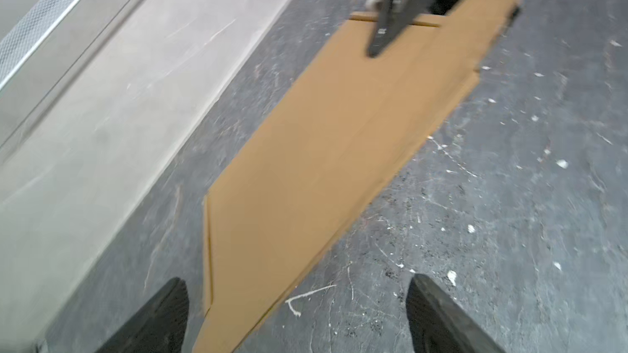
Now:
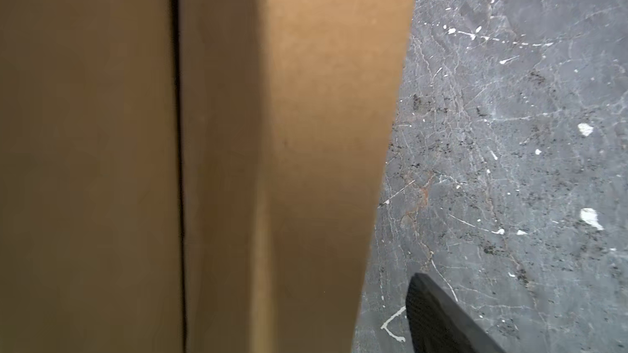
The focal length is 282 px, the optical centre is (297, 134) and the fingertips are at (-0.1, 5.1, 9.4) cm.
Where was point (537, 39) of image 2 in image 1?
[470, 169]
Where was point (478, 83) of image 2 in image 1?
[429, 174]
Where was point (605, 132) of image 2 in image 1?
[479, 235]
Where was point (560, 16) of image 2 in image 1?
[486, 165]
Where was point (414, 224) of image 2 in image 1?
[348, 239]
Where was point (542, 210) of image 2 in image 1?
[429, 262]
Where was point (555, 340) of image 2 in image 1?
[401, 341]
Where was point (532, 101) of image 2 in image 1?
[453, 200]
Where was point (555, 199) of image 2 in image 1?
[439, 259]
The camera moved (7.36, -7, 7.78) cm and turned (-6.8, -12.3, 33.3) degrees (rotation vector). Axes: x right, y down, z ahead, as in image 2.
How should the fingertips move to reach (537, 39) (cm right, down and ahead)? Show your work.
Same point in image 1: (470, 169)
Lens distortion: small, but non-square pixels can throw off triangulation
Depth ≈ 20.0 cm
Right of the camera ≈ 17.0 cm
Down from the camera ≈ -6.3 cm
From the fingertips = (right, down, depth) - fingertips = (17.0, -6.3, 20.0) - (-0.1, 5.1, 9.4) = (17.1, -11.4, 10.6) cm
Between the fingers? no
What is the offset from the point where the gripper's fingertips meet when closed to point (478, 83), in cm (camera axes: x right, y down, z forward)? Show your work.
Same point in image 1: (429, 174)
Lens distortion: small, but non-square pixels can throw off triangulation
Depth ≈ 22.6 cm
Right of the camera ≈ 14.5 cm
Down from the camera ≈ -3.8 cm
From the fingertips = (right, down, depth) - fingertips = (14.5, -3.8, 22.6) - (-0.1, 5.1, 9.4) = (14.6, -8.9, 13.2) cm
Between the fingers? no
